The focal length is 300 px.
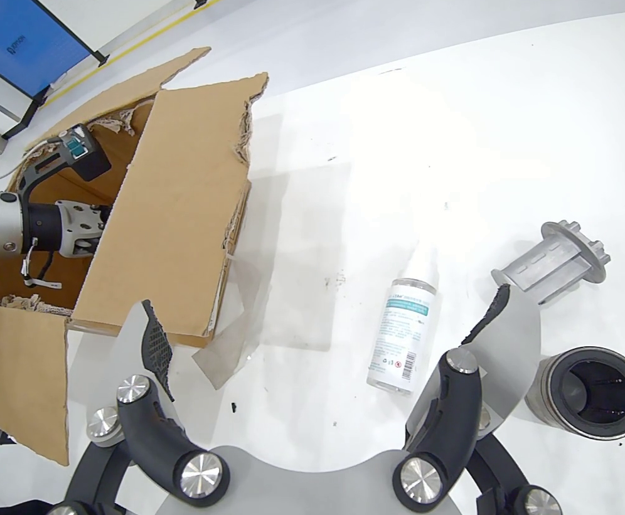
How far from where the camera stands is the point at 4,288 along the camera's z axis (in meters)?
0.397

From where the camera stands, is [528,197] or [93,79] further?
[93,79]

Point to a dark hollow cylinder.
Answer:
(593,392)

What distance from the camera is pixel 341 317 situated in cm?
30.7

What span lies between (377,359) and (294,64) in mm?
1835

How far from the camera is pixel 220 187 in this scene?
0.764 feet

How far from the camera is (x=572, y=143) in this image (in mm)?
271

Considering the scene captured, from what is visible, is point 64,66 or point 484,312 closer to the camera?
point 484,312

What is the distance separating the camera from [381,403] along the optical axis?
259mm

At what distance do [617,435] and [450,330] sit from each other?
0.132 metres

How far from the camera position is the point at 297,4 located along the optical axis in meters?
1.914

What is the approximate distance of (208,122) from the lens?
0.264 meters

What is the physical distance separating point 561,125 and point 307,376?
0.362m

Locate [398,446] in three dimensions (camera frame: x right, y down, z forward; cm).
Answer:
(7.0, 16.0, 24.0)

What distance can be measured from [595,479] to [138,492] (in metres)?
0.439

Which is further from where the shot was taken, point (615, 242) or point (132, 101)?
point (132, 101)

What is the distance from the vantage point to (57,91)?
3.463 m

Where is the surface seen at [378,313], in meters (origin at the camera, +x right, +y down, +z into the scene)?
(0.061, 0.056, 0.293)

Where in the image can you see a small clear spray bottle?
(404, 334)
